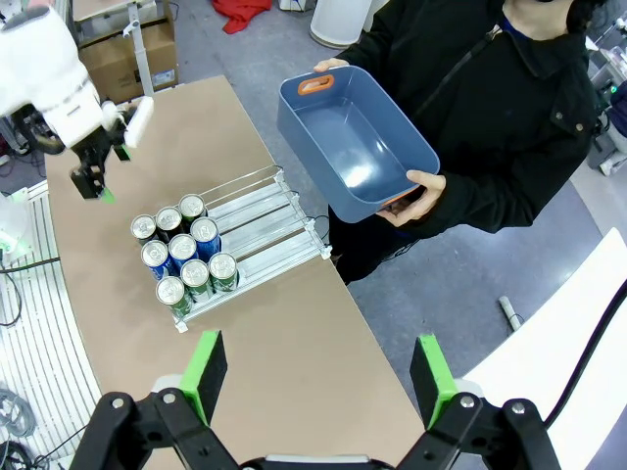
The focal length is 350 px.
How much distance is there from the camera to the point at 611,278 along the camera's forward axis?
100.5 centimetres

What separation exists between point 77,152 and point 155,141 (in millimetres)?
467

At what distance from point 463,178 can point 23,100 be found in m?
0.708

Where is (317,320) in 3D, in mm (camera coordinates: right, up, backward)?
(13, -166, -758)

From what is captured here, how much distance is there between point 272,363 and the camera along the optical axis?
27.78 inches

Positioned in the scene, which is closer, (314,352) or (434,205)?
(434,205)

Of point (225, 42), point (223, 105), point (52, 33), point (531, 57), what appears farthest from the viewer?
point (225, 42)

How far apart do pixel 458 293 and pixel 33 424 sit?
2.018m

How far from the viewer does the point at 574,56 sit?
41.0cm

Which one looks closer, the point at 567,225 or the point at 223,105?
the point at 223,105

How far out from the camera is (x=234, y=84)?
6.904ft

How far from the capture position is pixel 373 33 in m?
0.715

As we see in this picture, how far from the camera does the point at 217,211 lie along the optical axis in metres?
0.806

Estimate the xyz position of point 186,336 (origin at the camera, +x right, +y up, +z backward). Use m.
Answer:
(-0.264, -0.192, -0.692)

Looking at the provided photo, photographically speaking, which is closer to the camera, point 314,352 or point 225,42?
point 314,352

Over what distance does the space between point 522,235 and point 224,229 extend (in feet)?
6.998

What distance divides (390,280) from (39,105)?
172.0cm

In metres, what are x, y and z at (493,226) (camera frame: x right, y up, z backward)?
(0.367, 0.037, -0.646)

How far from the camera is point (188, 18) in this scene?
232.1cm

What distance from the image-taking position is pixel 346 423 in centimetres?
68.3

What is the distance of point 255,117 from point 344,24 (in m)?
1.027

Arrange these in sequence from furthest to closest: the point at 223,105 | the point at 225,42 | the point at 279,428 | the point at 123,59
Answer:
1. the point at 225,42
2. the point at 123,59
3. the point at 223,105
4. the point at 279,428

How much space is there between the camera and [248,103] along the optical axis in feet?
6.779
